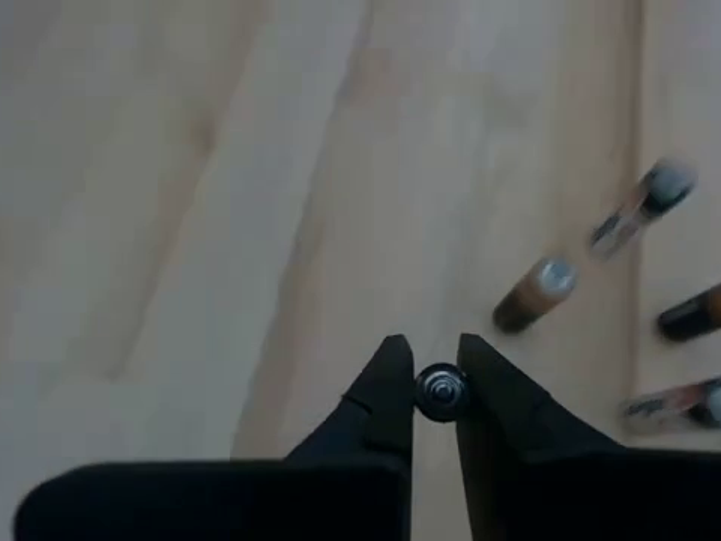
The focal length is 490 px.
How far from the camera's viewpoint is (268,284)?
0.19 meters

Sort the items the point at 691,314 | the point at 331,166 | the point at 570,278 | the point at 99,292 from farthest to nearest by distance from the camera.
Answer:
the point at 331,166 > the point at 99,292 > the point at 691,314 > the point at 570,278

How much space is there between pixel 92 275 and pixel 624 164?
0.23 metres

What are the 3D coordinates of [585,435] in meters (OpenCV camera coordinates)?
(0.029, 0.021, 0.062)

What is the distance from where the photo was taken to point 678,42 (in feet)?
0.78

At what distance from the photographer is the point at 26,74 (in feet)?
0.74

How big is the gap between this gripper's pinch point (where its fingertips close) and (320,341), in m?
0.08

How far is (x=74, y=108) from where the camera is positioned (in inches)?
8.66

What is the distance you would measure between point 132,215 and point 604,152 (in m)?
0.20

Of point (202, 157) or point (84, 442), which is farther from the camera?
point (202, 157)

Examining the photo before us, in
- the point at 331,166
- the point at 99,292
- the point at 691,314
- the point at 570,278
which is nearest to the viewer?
the point at 570,278

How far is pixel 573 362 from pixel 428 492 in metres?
0.07

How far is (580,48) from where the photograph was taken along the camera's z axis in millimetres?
235

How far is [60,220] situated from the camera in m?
0.20

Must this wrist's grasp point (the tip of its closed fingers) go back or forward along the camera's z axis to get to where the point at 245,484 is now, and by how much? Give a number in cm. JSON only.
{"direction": "back", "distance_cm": 7.3}

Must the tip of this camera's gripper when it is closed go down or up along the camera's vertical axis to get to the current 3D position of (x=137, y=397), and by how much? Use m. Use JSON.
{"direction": "down", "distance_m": 0.025}

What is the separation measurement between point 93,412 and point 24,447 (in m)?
0.02

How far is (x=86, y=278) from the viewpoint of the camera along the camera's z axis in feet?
0.62

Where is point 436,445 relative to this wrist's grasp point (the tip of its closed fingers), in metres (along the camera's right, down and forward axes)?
(0.012, 0.041, 0.060)

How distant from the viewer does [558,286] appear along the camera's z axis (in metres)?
0.14

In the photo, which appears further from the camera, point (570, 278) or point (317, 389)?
point (317, 389)

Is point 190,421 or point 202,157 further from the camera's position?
point 202,157

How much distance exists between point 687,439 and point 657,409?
0.112 feet

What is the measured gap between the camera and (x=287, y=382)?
0.18 m

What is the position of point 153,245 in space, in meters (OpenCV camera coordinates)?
(-0.081, -0.010, 0.196)

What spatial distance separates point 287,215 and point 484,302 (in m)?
0.09

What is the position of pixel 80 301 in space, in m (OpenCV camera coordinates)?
(-0.106, 0.012, 0.187)
